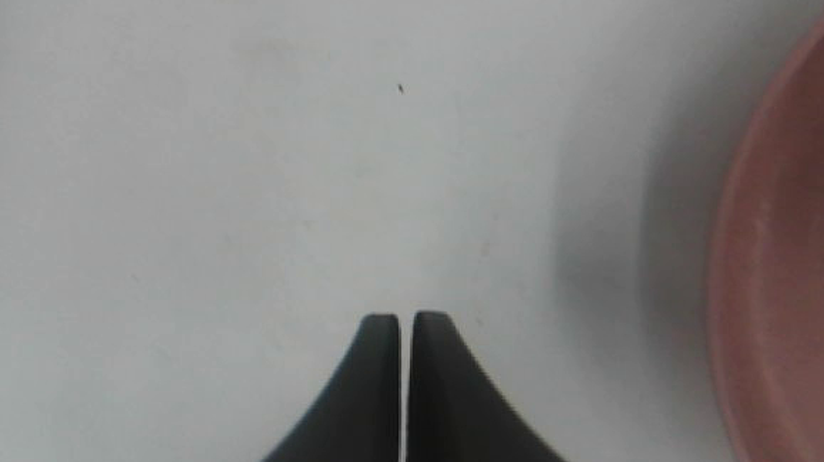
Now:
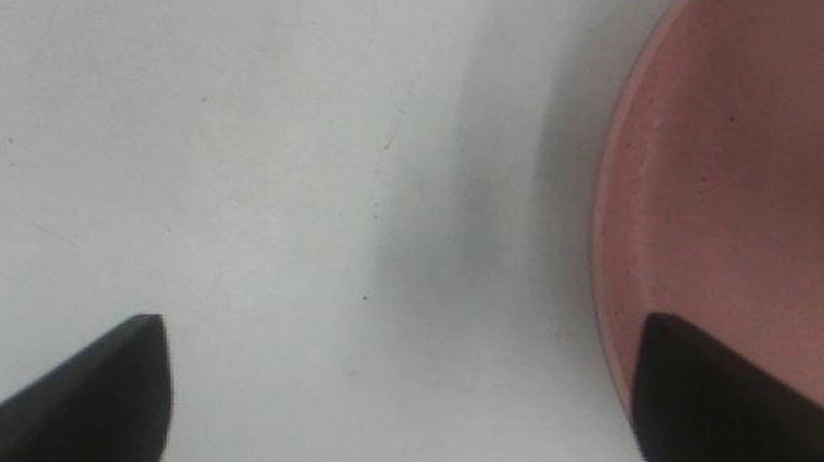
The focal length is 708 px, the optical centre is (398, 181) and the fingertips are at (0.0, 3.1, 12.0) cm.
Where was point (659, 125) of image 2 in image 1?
[766, 209]
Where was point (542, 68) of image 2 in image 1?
[634, 163]
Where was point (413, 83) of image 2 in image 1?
[504, 189]
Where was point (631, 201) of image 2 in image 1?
[745, 286]
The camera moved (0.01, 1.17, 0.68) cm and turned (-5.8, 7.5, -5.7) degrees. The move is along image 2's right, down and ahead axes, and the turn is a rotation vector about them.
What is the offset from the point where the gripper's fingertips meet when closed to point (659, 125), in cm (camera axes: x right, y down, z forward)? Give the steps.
Match in image 1: (766, 209)
Lens distortion: small
Corrected for the turn = (766, 209) rotated by (5.8, -7.5, 5.7) degrees = (654, 168)
Parallax in y = 168 − 125 = 43 px
Pixels from centre = 168 − 181 = -13 px
Depth = (focal length × move down − pixels from centre × move ahead) / parallax = (708 × 1.17 − (-13) × 0.68) / 43 = (828.36 − (-8.84)) / 43 = 837.2 / 43 = 19.5 cm
Right of the camera = (x − centre x) × depth / focal length = (659 − 398) × 19.5 / 708 = 7.2 cm
Down from the camera = (y − centre y) × depth / focal length = (125 − 181) × 19.5 / 708 = -1.5 cm
Offset = (right, down, depth) − fingertips = (7.2, -1.5, 19.5) − (0.0, 3.1, 12.0) = (7.2, -4.6, 7.5) cm
Between the fingers? no
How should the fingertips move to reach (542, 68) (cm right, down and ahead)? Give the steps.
Match in image 1: (634, 163)
Lens distortion: small
Corrected for the turn = (634, 163) rotated by (5.8, -7.5, 5.7) degrees = (540, 111)
Parallax in y = 111 − 68 = 43 px
Pixels from centre = 111 − 181 = -70 px
Depth = (focal length × move down − pixels from centre × move ahead) / parallax = (708 × 1.17 − (-70) × 0.68) / 43 = (828.36 − (-47.6)) / 43 = 875.96 / 43 = 20.4 cm
Right of the camera = (x − centre x) × depth / focal length = (542 − 398) × 20.4 / 708 = 4.1 cm
Down from the camera = (y − centre y) × depth / focal length = (68 − 181) × 20.4 / 708 = -3.3 cm
Offset = (right, down, depth) − fingertips = (4.1, -3.3, 20.4) − (0.0, 3.1, 12.0) = (4.1, -6.4, 8.4) cm
Between the fingers? no
